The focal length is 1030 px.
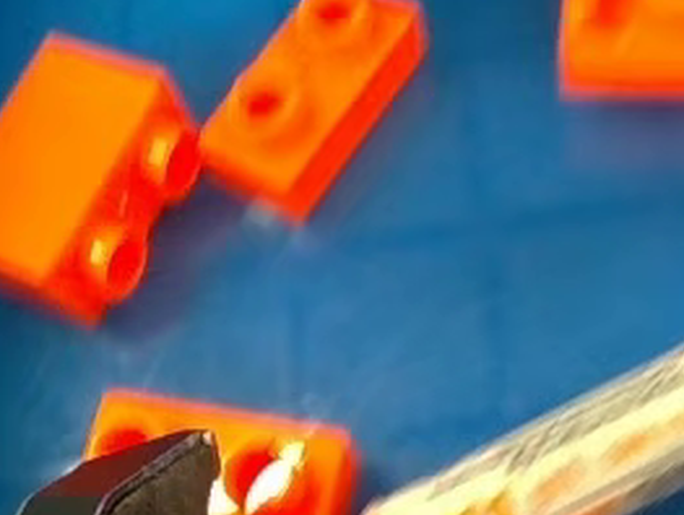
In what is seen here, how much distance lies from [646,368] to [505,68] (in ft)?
0.180

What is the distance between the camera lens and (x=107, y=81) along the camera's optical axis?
15.3cm

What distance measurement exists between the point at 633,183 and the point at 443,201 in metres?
0.027

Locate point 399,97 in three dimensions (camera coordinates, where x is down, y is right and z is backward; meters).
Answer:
(-0.024, 0.009, -0.162)

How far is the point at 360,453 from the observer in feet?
0.453

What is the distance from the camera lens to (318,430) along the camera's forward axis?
0.461ft

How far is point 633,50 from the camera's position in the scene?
14.4cm

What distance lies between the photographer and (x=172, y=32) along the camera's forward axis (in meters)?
0.175

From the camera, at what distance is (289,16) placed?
6.78 inches

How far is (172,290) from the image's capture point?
155mm

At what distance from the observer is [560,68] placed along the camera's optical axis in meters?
0.158

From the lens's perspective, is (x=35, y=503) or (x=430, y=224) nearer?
(x=35, y=503)

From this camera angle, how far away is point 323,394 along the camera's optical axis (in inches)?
5.64

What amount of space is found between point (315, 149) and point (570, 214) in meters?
0.038

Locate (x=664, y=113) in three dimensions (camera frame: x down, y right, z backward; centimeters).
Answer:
(-2.1, 4.7, -15.2)

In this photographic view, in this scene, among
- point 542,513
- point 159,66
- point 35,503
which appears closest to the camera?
point 35,503

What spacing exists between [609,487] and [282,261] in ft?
0.194

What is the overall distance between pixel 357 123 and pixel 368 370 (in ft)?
0.124

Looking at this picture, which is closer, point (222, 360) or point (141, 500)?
point (141, 500)

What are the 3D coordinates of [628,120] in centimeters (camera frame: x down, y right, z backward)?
(-2.0, 4.2, -15.3)

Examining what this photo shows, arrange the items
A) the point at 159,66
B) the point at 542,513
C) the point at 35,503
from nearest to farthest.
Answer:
the point at 35,503 → the point at 542,513 → the point at 159,66

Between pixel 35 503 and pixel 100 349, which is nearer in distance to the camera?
pixel 35 503

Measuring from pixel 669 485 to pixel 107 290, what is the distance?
0.270 ft
